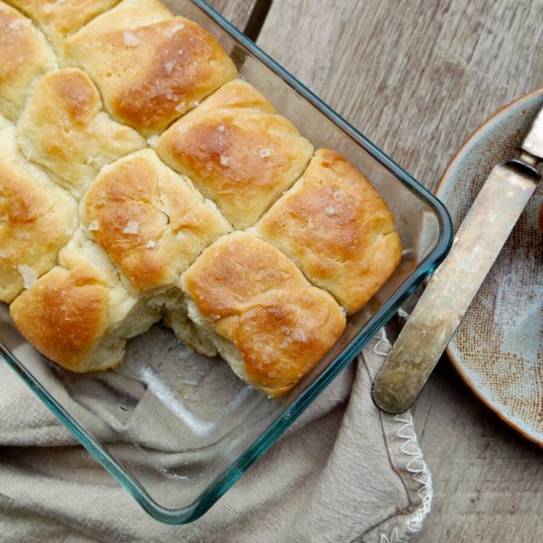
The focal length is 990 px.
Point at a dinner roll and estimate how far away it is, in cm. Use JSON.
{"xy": [260, 311], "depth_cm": 49.3}
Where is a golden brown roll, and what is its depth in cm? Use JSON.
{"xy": [336, 230], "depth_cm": 49.9}
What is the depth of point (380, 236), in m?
0.513
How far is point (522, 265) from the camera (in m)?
0.582
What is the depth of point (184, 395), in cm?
56.2
